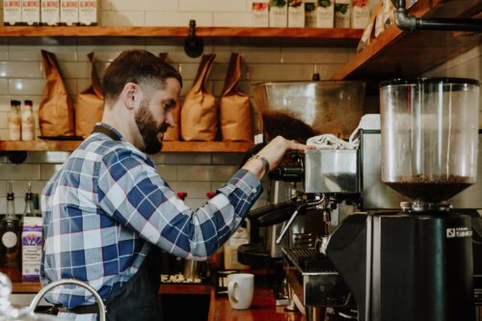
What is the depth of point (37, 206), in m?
3.605
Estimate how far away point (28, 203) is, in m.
3.598
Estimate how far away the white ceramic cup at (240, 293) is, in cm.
258.4
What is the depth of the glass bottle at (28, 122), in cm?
365.0
